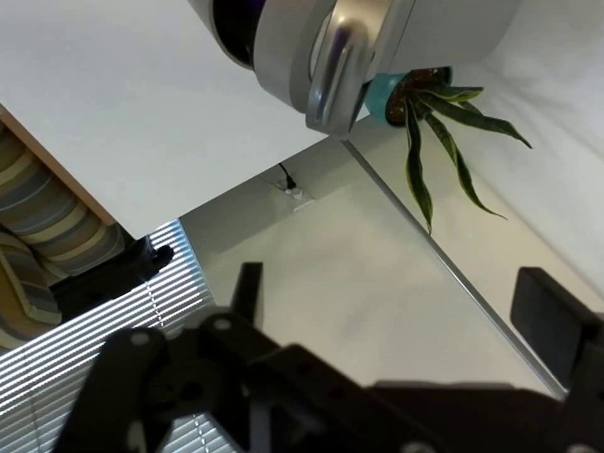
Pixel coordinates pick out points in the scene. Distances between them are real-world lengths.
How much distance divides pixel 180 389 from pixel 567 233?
1171mm

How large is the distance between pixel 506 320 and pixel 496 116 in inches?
19.50

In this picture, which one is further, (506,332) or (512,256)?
(512,256)

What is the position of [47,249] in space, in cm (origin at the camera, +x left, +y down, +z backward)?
(46.8, 4.2, -85.5)

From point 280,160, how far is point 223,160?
11.9cm

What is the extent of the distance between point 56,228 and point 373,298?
0.735 metres

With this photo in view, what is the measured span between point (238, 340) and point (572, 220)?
1.127 metres

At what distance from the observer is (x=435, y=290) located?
115.9 cm

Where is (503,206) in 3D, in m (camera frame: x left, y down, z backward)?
(-0.546, -0.054, -1.245)

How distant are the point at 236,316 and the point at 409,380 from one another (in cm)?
105.4

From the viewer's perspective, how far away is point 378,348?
1123mm

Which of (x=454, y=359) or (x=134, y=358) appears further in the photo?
(x=454, y=359)

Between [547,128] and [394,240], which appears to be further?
[394,240]

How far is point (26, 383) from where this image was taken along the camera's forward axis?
4.078 ft

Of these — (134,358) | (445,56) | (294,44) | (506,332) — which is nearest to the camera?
(134,358)

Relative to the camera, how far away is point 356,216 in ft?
4.222

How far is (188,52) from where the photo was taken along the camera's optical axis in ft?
2.056

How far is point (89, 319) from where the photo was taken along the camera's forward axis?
51.85 inches

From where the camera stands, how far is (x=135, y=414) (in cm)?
8.4

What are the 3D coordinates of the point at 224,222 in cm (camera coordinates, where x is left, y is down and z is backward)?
(22.9, -1.2, -136.7)

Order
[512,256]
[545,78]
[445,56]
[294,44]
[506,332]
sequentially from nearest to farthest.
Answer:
1. [294,44]
2. [445,56]
3. [506,332]
4. [545,78]
5. [512,256]

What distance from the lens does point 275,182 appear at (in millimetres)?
1383

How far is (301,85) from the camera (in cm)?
26.0
